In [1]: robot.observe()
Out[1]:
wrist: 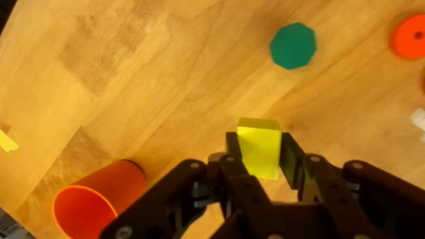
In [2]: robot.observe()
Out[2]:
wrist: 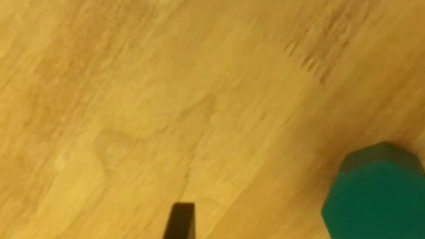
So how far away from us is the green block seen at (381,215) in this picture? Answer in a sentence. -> The camera's distance to the green block seen at (381,215) comes out to 15.6 centimeters.
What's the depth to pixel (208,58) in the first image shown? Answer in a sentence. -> The camera's distance to pixel (208,58) in the first image shown comes out to 26.5 centimeters.
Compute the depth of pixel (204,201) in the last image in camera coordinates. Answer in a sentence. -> The camera sees pixel (204,201) in the last image at a depth of 21.8 centimeters.
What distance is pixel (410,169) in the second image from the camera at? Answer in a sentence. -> Pixel (410,169) in the second image appears at a camera distance of 15.5 centimeters.
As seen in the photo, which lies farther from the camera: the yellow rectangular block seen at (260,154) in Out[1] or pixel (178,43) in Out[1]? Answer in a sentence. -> Between pixel (178,43) in Out[1] and the yellow rectangular block seen at (260,154) in Out[1], the one that lies farther from the camera is pixel (178,43) in Out[1].
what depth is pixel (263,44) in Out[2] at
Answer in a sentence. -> The estimated depth of pixel (263,44) in Out[2] from the camera is 20.3 centimeters.
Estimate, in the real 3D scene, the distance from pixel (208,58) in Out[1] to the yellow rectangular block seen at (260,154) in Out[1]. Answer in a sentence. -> Measured point to point, pixel (208,58) in Out[1] and the yellow rectangular block seen at (260,154) in Out[1] are 14.6 centimeters apart.
